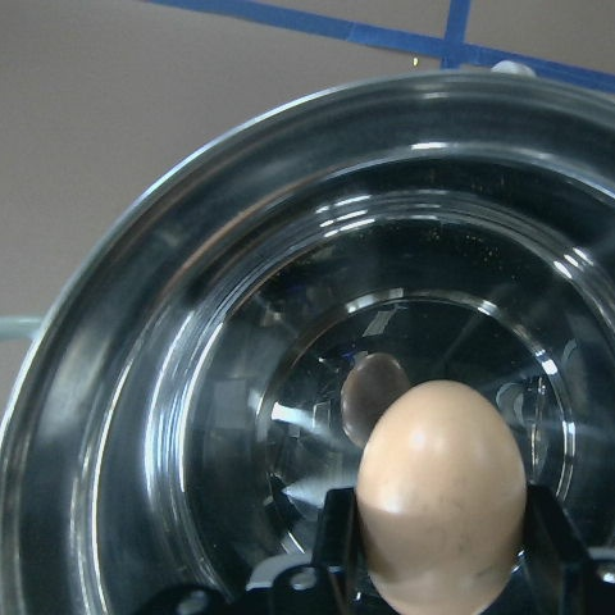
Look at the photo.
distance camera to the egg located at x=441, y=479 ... 137 mm.
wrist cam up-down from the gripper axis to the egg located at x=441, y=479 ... Up by 20 mm.
